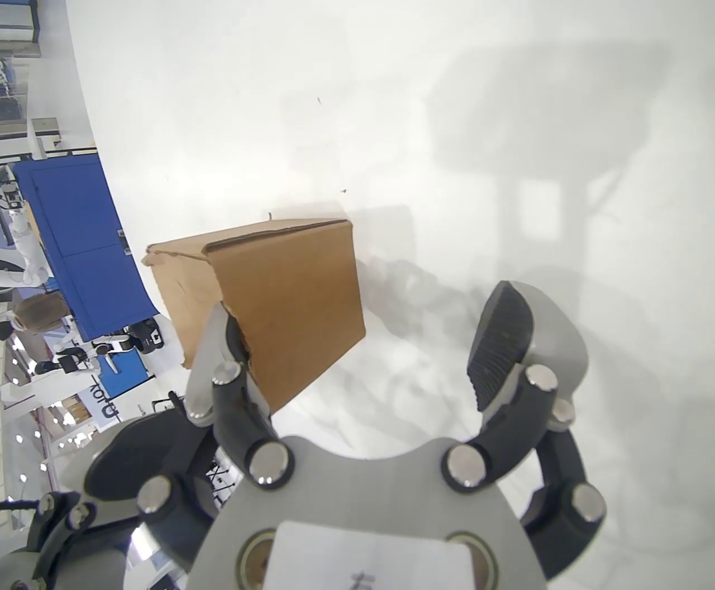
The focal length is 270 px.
Which is more close to camera, the surface at <383, 394> or the carton at pixel <280, 291>? Reply in plain English.

The carton at pixel <280, 291> sits closer.

Which is more close to camera, the surface at <547, 275> or the surface at <218, 377>? Reply in plain English.

The surface at <218, 377> sits closer.

Which is more close to camera, the surface at <136, 127> or the surface at <615, 535>? Reply in plain English.

The surface at <615, 535> sits closer.

